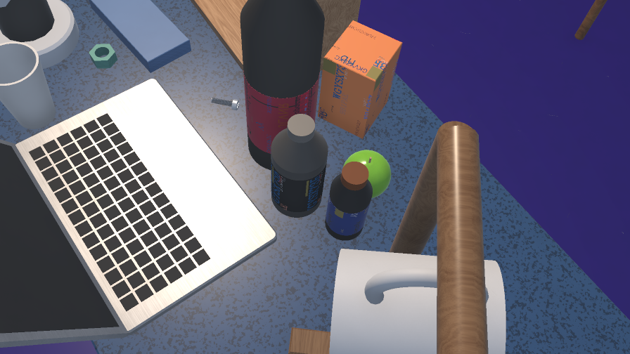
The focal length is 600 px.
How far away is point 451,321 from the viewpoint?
0.842ft

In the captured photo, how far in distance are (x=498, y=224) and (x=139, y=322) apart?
1.505 feet

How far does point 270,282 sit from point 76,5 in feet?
1.81

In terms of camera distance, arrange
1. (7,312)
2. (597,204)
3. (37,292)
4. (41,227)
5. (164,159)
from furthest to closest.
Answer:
(597,204), (164,159), (41,227), (37,292), (7,312)

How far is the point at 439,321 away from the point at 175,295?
1.586 feet

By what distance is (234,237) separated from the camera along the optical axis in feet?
2.40

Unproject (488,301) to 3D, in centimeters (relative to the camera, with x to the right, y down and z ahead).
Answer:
(9.6, 6.9, 33.0)

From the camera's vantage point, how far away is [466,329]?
253mm

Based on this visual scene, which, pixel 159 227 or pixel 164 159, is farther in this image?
pixel 164 159

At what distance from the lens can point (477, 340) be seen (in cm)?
25.1

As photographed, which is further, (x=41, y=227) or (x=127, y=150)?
(x=127, y=150)

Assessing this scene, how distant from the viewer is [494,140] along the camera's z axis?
1.60 m

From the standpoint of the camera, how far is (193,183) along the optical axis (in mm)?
767

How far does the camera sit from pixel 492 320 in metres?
0.33

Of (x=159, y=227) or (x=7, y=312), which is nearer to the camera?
(x=7, y=312)

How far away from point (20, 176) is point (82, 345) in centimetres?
65.0

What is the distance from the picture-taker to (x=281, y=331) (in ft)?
2.25

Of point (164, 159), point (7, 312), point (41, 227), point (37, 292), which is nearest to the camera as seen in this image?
point (7, 312)

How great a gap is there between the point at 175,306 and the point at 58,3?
1.638 feet

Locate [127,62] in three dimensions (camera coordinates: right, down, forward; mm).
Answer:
(-275, -169, 880)

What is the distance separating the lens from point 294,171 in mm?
671

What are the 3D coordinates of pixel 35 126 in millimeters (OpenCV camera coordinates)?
(-376, -68, 805)

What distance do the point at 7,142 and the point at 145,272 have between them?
26.2 cm
